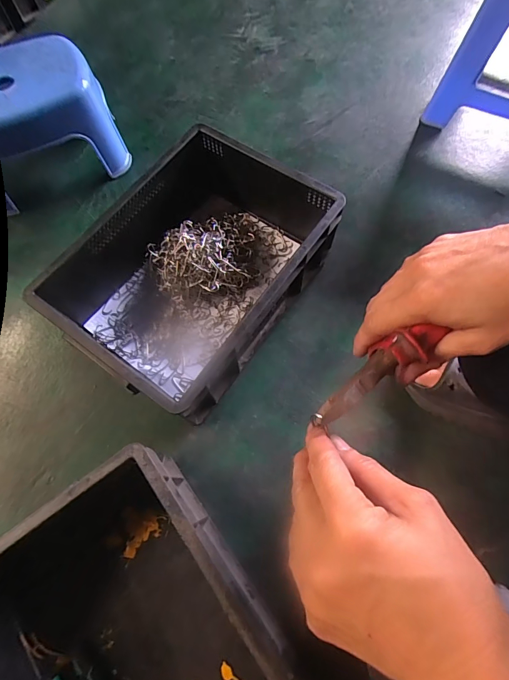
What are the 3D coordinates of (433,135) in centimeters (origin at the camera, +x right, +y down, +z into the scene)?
(31.6, -36.0, 66.2)

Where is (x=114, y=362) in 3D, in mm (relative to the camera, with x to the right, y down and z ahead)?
(-152, 24, 410)

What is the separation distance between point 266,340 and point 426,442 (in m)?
0.24

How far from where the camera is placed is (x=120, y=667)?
39.4 centimetres

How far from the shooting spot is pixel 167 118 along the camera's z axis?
696 mm

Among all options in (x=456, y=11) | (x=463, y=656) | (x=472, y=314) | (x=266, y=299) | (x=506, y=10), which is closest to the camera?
(x=463, y=656)

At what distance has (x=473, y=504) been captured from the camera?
0.44 m

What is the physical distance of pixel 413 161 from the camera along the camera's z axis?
0.64 m

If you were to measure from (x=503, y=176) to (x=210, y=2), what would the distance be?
2.238 ft

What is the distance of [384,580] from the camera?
14.8 cm

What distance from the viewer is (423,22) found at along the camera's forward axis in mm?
766

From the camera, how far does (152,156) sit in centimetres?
64.8

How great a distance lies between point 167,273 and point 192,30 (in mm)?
622

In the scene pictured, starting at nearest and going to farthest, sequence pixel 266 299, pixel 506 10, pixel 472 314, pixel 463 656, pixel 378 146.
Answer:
1. pixel 463 656
2. pixel 472 314
3. pixel 266 299
4. pixel 506 10
5. pixel 378 146

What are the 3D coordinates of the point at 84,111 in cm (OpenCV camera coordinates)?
(-24.6, -32.9, 54.3)

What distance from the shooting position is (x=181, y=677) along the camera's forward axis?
15.35 inches

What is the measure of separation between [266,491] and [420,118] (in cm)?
67.9

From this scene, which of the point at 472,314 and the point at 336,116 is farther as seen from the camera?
the point at 336,116

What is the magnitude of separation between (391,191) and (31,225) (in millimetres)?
590

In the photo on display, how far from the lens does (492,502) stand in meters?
0.44

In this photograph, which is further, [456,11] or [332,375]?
[456,11]

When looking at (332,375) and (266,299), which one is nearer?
(266,299)

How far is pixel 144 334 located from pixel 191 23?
2.254ft
